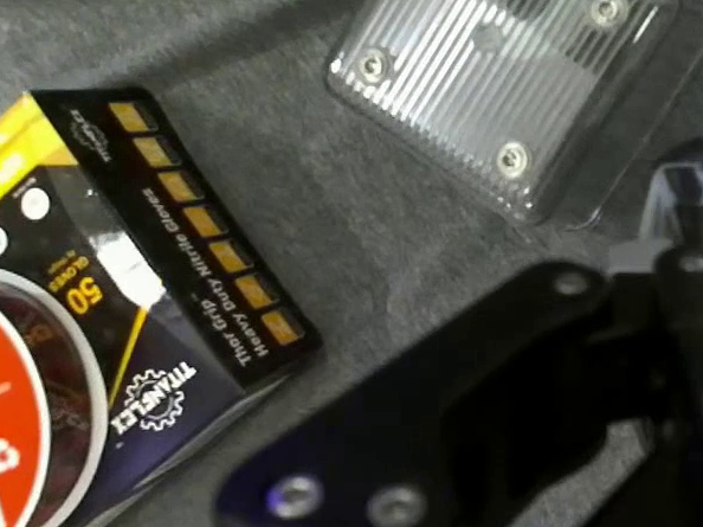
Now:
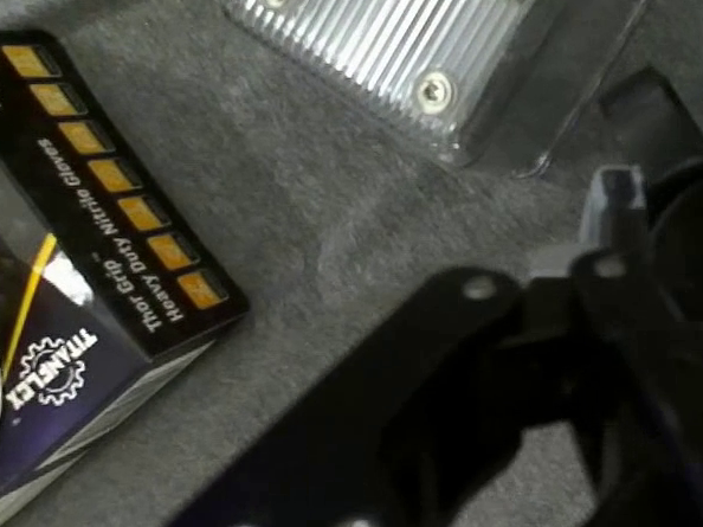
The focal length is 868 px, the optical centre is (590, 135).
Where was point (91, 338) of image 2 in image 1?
[190, 370]
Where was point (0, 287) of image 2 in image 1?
[110, 322]
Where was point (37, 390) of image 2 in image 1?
[139, 416]
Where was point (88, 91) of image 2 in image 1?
[180, 144]
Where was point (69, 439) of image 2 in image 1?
[164, 462]
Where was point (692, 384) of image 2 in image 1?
on the gripper
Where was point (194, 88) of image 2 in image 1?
[277, 142]
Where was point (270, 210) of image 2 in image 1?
[343, 255]
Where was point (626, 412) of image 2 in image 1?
on the gripper
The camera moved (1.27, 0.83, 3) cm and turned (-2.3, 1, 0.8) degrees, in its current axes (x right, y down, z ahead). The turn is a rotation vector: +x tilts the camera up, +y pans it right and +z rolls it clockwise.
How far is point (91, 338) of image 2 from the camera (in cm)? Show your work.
Same point in image 1: (190, 370)
Lens distortion: small
Corrected for the turn = (190, 370) rotated by (2.3, -1, -0.8) degrees = (179, 340)
Parallax in x = 179 - 91 = 88 px
Pixels from centre = 179 - 590 = -411 px
Depth = (focal length * move right - pixels from centre * move ahead) / parallax = (868 * 1.27 - (-411) * 3) / 88 = (1102.36 - (-1233)) / 88 = 2335.36 / 88 = 26.5 cm
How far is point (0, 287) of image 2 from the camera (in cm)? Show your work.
Same point in image 1: (110, 322)
Lens distortion: small
Corrected for the turn = (110, 322) rotated by (2.3, -1, -0.8) degrees = (96, 294)
Parallax in x = 96 - 0 = 96 px
Pixels from centre = 96 - 590 = -494 px
Depth = (focal length * move right - pixels from centre * move ahead) / parallax = (868 * 1.27 - (-494) * 3) / 96 = (1102.36 - (-1482)) / 96 = 2584.36 / 96 = 26.9 cm
